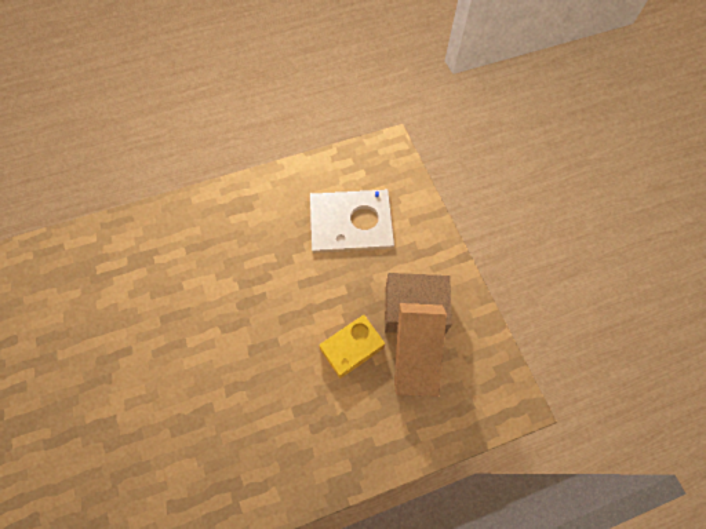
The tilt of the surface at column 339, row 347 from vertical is 90 deg.
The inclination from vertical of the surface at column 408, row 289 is 90 deg.
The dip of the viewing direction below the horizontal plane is 66 deg.
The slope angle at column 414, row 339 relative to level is 37 deg.
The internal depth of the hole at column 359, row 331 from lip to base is 0.013 m.
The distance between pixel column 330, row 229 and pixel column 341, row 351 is 0.226 m.
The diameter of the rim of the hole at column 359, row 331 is 0.029 m.
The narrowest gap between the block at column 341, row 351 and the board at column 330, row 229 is 0.128 m.
